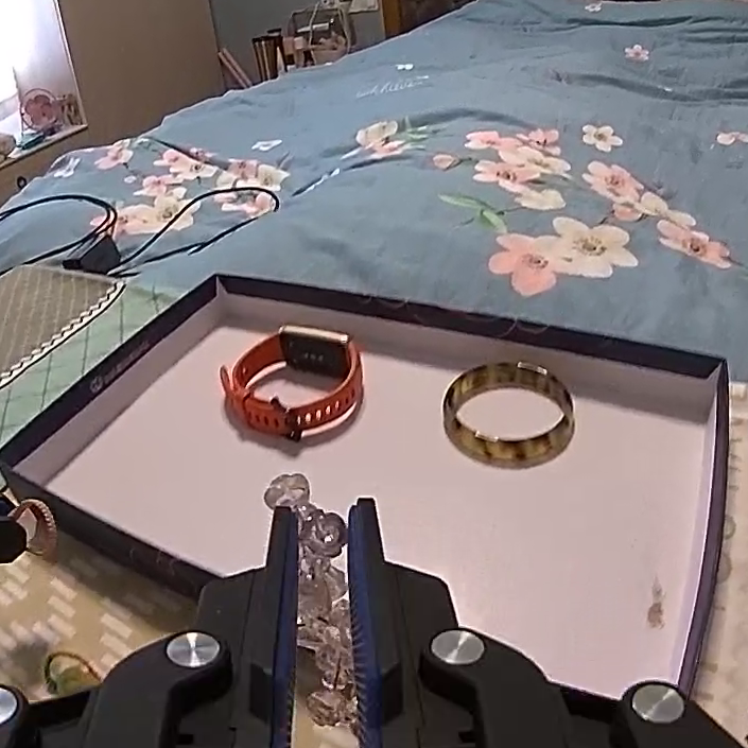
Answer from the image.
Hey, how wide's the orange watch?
7.0 centimetres.

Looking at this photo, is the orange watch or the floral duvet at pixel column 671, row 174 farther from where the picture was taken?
The floral duvet.

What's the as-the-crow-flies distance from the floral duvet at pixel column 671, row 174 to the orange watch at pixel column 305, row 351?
66.9 centimetres.

